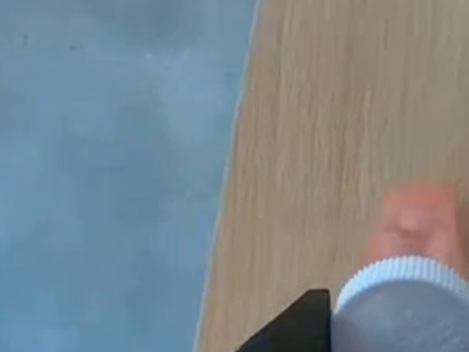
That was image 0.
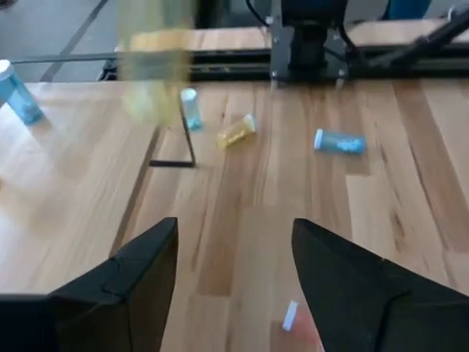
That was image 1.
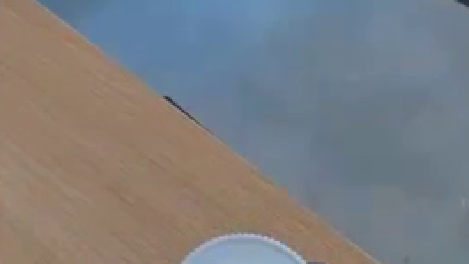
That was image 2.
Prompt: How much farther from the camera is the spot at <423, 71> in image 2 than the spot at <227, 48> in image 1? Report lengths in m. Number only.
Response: 0.940

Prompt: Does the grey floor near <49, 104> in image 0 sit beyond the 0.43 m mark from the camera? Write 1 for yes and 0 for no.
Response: 1

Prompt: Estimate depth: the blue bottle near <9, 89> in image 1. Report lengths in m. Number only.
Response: 0.289

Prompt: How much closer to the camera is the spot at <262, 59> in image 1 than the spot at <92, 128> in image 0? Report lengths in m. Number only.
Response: 0.409

